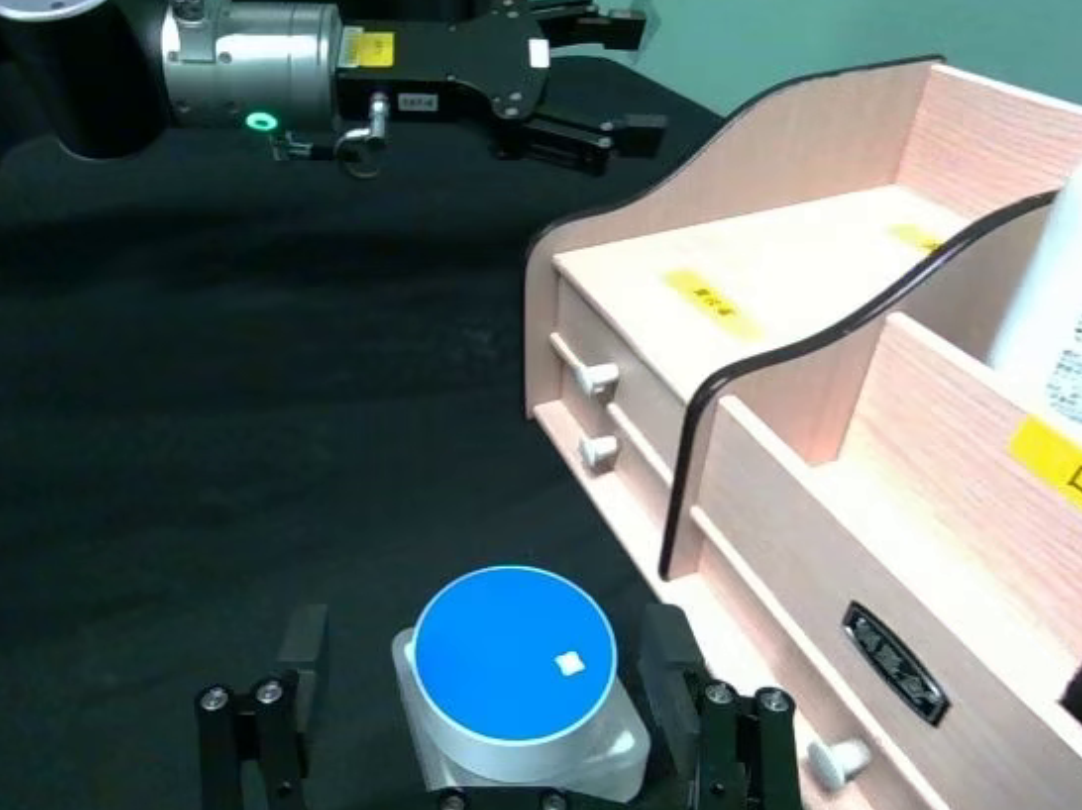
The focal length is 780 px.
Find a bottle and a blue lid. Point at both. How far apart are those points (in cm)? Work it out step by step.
Bottle: at (1039, 353), depth ≈ 19.7 cm
Blue lid: at (516, 648), depth ≈ 20.2 cm
Offset in the image plane ≈ 15.3 cm
Depth offset = 20.2 − 19.7 = 0.5 cm
Straight-line distance = √(offset in the image plane² + depth offset²) = √(15.3² + 0.5²) = 15.3 cm
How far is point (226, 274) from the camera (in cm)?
48.2
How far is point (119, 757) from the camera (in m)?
0.243
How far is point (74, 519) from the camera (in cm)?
32.2
